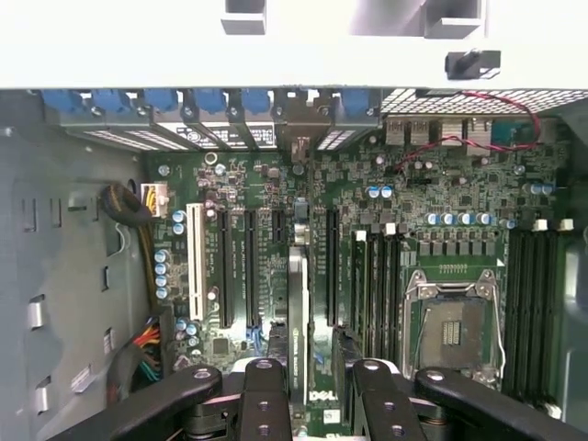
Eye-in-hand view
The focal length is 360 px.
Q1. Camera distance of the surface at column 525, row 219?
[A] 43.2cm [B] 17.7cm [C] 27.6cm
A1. [C]

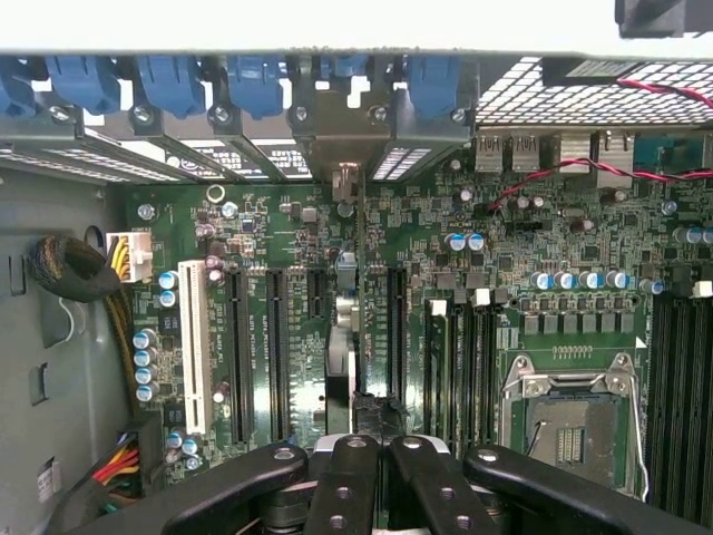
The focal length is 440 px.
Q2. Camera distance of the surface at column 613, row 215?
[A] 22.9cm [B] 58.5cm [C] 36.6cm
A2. [A]

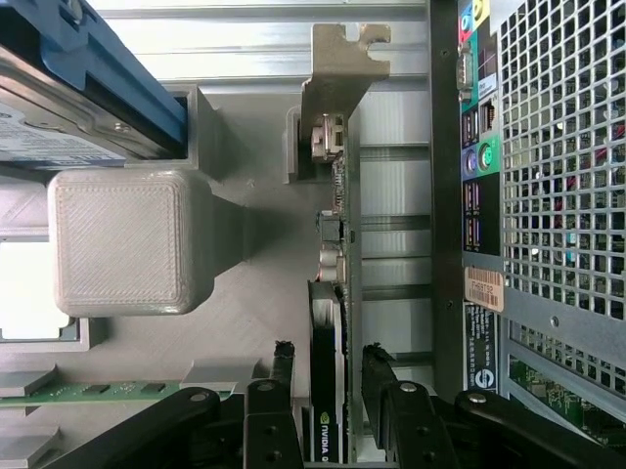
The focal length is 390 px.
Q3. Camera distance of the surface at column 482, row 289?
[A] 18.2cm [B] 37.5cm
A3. [A]

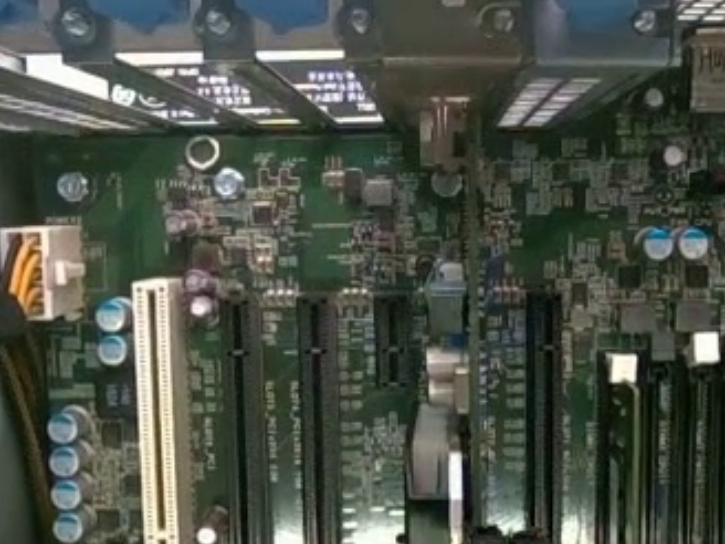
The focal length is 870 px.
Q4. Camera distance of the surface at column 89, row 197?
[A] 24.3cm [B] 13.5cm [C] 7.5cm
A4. [A]

